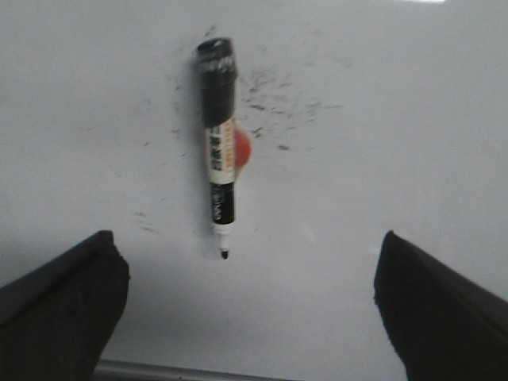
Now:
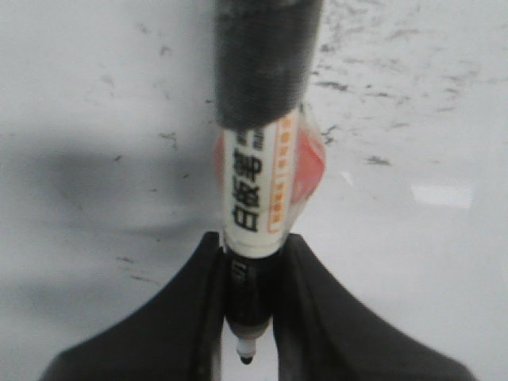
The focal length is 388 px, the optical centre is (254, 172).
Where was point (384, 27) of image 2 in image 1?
[277, 81]
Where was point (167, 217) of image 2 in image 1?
[171, 182]
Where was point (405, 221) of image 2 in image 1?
[301, 184]
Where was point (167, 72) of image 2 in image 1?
[179, 99]
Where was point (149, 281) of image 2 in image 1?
[156, 230]
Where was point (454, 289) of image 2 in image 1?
[336, 232]
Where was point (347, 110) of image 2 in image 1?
[265, 120]
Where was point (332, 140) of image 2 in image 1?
[260, 135]
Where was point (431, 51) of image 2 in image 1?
[298, 92]
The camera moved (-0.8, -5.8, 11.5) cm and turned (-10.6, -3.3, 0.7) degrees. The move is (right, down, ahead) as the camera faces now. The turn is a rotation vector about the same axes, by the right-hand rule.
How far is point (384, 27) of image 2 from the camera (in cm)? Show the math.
Same point in image 1: (277, 81)
Lens distortion: small
Corrected for the turn = (277, 81) rotated by (10.6, 3.3, -0.7) degrees = (300, 0)
Parallax in x = 300 − 384 = -84 px
Pixels from centre = 300 − 254 = 46 px
Depth = (focal length × move right − pixels from centre × move ahead) ÷ parallax = (388 × (-0.8) − 46 × 11.5) ÷ (-84) = (-310.4 − 529) ÷ (-84) = -839.4 ÷ (-84) = 10.0 cm
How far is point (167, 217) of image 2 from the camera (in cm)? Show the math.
Same point in image 1: (171, 182)
Lens distortion: small
Corrected for the turn = (171, 182) rotated by (10.6, 3.3, -0.7) degrees = (193, 111)
Parallax in y = 111 − 217 = -106 px
Pixels from centre = 111 − 172 = -61 px
Depth = (focal length × move down − pixels from centre × move ahead) ÷ parallax = (388 × (-5.8) − (-61) × 11.5) ÷ (-106) = (-2250.4 − (-701.5)) ÷ (-106) = -1548.9 ÷ (-106) = 14.6 cm
